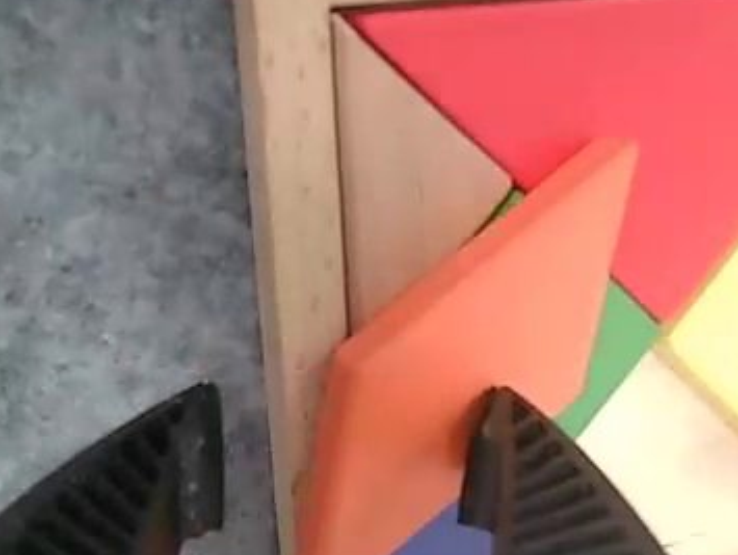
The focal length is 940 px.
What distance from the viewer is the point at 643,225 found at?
0.455 ft

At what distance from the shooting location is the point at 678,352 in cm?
14.9

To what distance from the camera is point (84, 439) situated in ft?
0.389

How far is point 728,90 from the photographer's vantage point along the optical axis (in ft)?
0.451

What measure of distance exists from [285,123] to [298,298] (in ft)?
0.072

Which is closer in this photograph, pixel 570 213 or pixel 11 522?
pixel 11 522

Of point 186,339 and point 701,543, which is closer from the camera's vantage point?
point 186,339

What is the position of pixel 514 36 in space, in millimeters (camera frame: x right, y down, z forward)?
(18, -30, 120)

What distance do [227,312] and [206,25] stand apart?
0.037 meters

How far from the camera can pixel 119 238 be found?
0.113m

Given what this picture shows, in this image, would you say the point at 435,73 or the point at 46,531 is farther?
the point at 435,73

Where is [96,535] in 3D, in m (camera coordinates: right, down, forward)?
(-0.028, 0.027, 0.095)

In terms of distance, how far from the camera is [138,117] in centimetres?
11.0

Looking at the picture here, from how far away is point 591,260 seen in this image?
132 millimetres

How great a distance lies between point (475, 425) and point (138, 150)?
57 mm

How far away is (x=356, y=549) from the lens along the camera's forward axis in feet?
0.417

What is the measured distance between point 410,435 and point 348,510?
1.3 centimetres

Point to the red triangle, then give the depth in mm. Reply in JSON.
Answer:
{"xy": [670, 84], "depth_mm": 133}

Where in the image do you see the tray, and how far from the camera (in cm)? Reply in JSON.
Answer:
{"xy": [285, 186], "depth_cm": 11.2}
